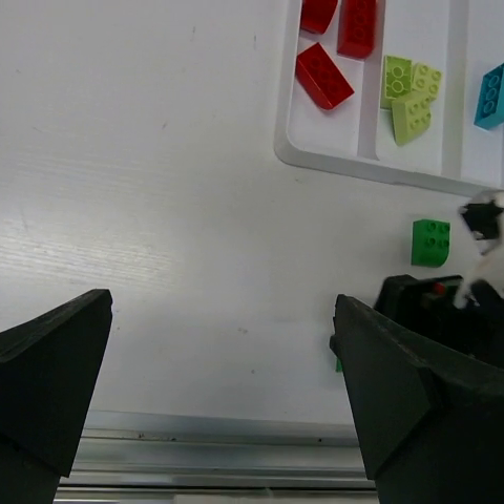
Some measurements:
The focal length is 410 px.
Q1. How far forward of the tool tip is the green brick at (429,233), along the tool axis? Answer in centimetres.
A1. ~20.9 centimetres.

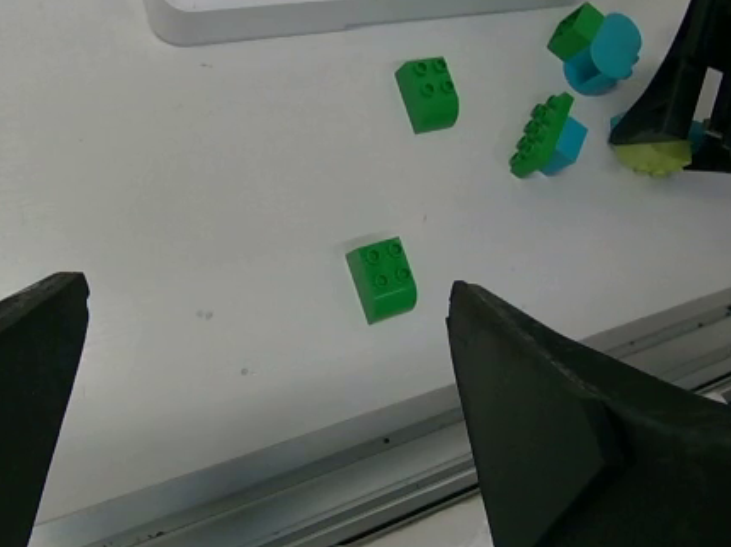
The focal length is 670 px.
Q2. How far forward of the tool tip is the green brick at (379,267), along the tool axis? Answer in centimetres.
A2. ~16.0 centimetres.

